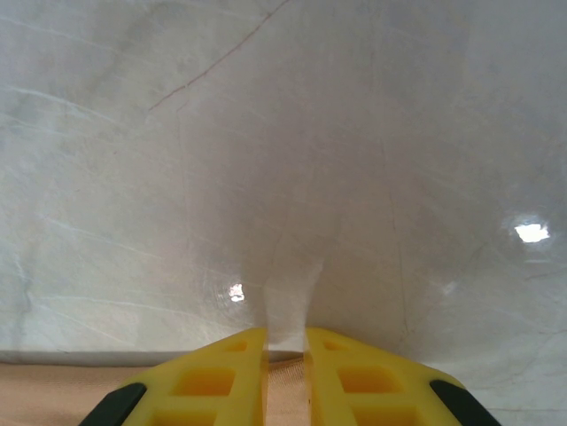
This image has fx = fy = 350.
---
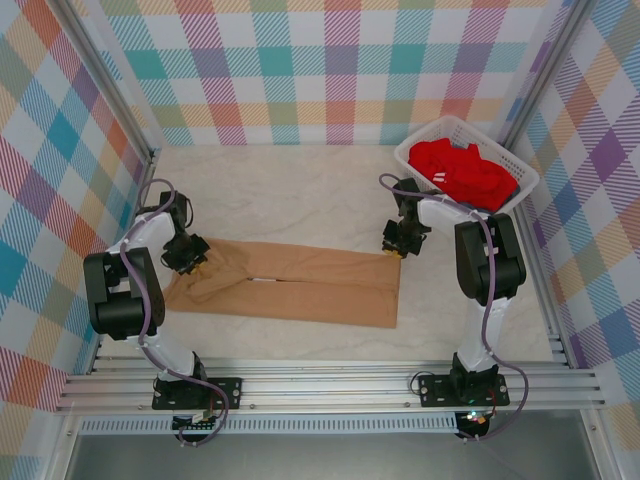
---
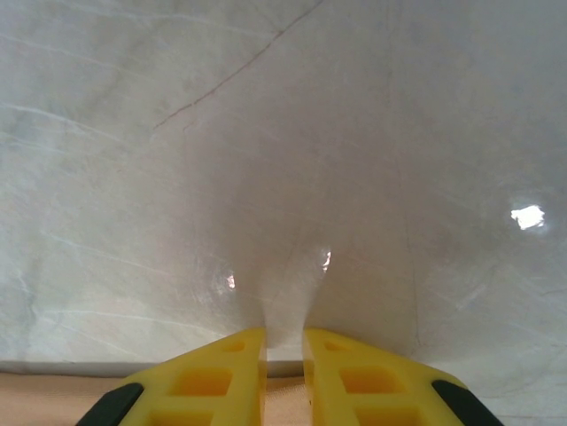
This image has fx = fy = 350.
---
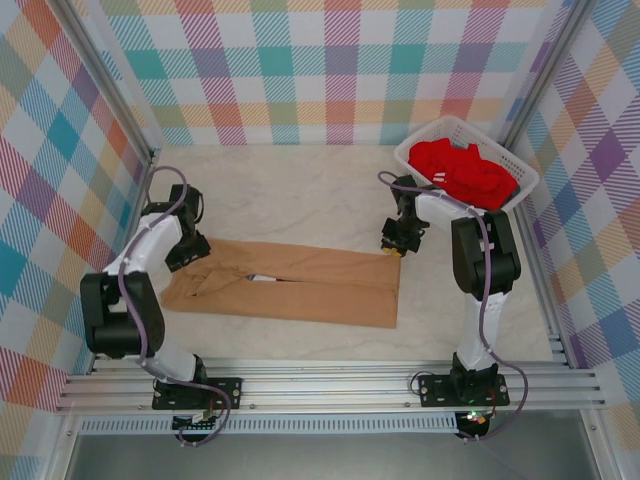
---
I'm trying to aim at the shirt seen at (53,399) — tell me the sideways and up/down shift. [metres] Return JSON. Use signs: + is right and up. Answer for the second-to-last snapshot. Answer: {"right_m": -0.081, "up_m": -0.040}
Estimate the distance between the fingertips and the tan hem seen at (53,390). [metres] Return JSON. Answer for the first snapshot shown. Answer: {"estimate_m": 0.094}
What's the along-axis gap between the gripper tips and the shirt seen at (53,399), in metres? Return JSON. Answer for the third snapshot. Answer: {"estimate_m": 0.012}
